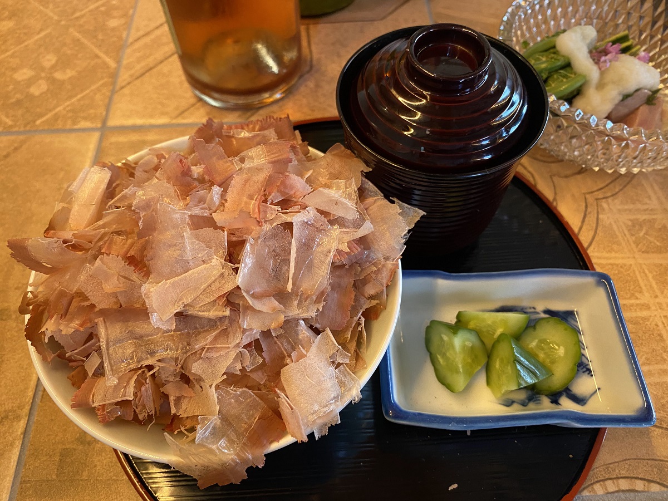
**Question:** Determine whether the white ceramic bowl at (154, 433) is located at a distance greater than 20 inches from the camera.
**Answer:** No

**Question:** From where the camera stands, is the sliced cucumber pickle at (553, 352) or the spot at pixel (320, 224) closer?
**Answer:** spot at pixel (320, 224)

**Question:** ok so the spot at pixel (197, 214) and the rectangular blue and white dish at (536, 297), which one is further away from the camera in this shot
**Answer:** rectangular blue and white dish at (536, 297)

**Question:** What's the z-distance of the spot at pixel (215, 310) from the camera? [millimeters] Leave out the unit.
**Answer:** 228

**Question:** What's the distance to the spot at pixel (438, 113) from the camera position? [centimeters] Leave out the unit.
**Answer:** 26

